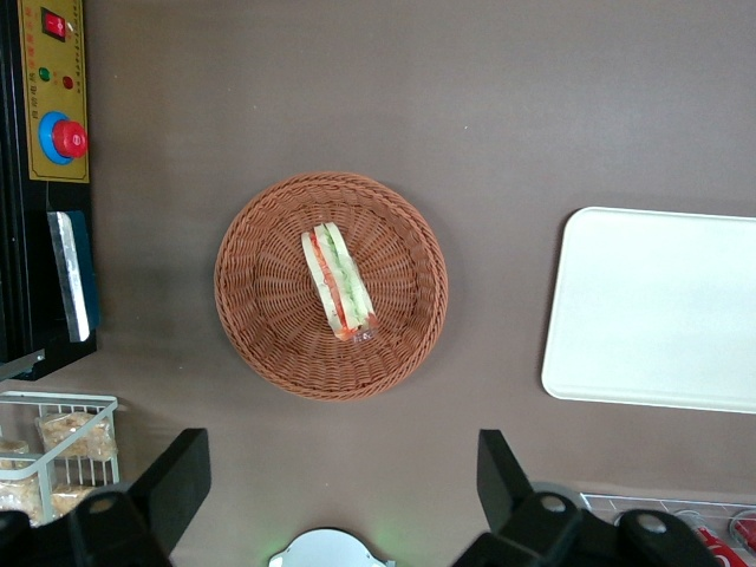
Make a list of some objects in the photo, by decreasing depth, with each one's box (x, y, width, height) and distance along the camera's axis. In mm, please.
1. white wire basket: [0, 391, 119, 133], 687 mm
2. packaged bread: [52, 484, 42, 33], 677 mm
3. packaged bread: [37, 412, 80, 50], 658 mm
4. brown wicker basket: [215, 172, 233, 228], 621 mm
5. white rectangular tray: [542, 208, 214, 205], 606 mm
6. black yellow control box: [0, 0, 98, 382], 527 mm
7. wrapped sandwich: [301, 222, 77, 121], 507 mm

